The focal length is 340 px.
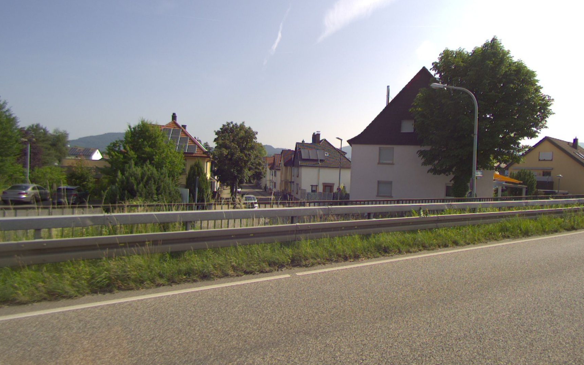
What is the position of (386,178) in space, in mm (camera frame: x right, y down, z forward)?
(8634, -340, 30624)

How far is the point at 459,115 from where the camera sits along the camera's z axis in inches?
893

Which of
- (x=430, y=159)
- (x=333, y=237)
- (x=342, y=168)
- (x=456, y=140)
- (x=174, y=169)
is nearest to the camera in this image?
(x=333, y=237)

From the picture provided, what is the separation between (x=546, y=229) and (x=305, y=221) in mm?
8252

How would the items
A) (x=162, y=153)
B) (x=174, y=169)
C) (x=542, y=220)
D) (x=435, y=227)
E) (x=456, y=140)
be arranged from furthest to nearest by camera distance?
1. (x=174, y=169)
2. (x=162, y=153)
3. (x=456, y=140)
4. (x=542, y=220)
5. (x=435, y=227)

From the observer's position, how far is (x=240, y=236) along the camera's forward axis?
18.6 ft

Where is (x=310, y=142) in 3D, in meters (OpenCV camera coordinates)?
(2.95, -6.36, 55.48)

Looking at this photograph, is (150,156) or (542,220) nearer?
(542,220)

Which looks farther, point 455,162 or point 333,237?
point 455,162

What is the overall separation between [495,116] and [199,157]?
2776cm

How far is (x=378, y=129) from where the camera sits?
3054 centimetres

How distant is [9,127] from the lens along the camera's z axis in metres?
29.5

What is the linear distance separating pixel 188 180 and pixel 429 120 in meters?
20.6

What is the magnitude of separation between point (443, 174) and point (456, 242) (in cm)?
2341

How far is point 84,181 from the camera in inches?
1232

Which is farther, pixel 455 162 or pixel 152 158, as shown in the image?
pixel 152 158

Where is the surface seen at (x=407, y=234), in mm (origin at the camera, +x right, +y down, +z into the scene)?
(2605, 1127, 7544)

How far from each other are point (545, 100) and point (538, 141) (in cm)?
2980

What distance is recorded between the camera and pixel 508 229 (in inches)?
373

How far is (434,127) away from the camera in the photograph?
2537 centimetres

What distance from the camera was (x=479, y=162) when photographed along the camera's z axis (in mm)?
24107

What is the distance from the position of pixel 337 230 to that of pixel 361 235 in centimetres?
87

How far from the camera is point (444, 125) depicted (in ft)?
80.0
